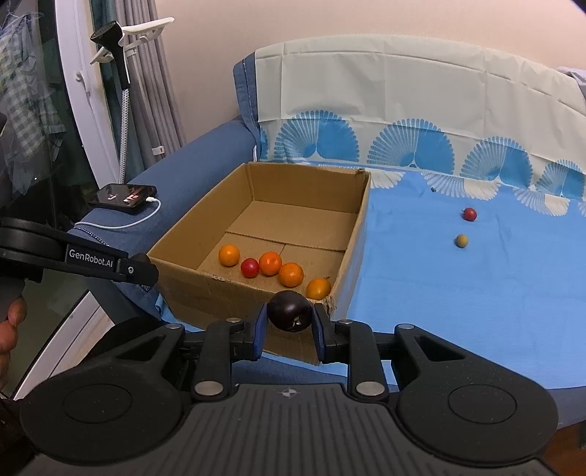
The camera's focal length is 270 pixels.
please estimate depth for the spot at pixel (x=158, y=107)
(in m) 0.959 metres
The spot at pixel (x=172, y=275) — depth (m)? 0.360 metres
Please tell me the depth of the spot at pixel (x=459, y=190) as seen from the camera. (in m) 0.655 metres
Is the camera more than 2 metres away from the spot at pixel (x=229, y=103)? no
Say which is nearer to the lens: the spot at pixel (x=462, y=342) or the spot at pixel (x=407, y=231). the spot at pixel (x=462, y=342)
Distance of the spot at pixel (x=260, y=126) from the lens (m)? 0.824 metres
